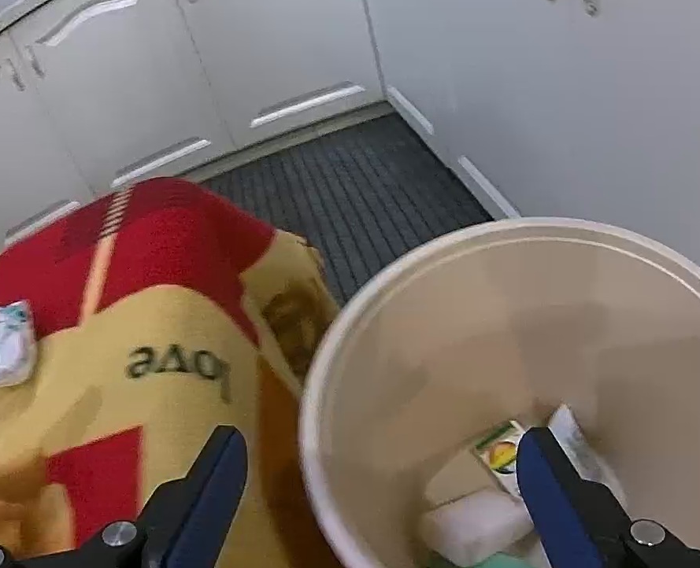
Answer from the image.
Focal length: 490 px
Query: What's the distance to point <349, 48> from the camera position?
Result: About 1.249 m.
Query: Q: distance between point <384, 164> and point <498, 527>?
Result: About 1.015 m.
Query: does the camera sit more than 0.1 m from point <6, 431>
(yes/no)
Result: Yes.
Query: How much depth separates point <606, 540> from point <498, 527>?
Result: About 0.266 m.
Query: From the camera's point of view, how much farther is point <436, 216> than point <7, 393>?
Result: About 0.805 m.
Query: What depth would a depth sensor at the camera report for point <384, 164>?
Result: About 1.217 m.
